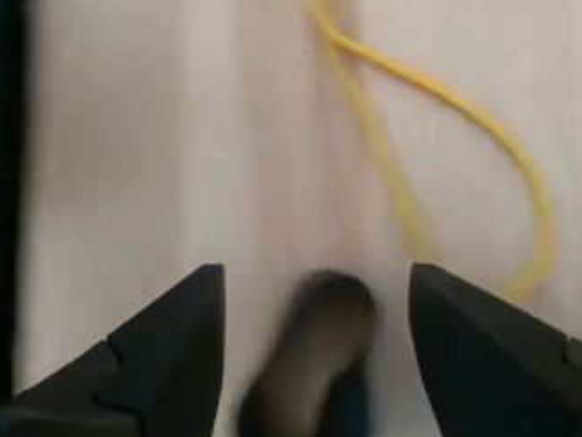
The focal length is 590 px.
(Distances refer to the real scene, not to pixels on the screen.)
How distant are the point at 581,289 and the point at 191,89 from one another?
0.343ft

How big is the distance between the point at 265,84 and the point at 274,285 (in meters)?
0.051

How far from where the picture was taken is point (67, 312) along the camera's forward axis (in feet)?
0.519

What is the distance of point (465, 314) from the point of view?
0.086 metres

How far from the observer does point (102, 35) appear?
0.160m

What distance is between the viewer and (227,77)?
151mm

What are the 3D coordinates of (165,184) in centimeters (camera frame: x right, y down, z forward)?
(-3.3, -0.9, 15.4)

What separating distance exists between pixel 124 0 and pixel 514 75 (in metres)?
0.104

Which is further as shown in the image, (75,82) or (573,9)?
(75,82)

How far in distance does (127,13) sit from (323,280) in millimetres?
90

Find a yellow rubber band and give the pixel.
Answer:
(432, 86)

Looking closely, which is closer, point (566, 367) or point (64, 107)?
point (566, 367)

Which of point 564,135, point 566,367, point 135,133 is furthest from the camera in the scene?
point 135,133

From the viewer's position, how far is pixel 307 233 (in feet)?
0.476

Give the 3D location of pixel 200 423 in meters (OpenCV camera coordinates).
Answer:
(-0.013, 0.029, 0.084)

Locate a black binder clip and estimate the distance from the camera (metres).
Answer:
[305,394], 0.131 metres

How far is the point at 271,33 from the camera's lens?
149mm

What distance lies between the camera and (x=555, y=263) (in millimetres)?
133

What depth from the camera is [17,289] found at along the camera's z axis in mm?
163
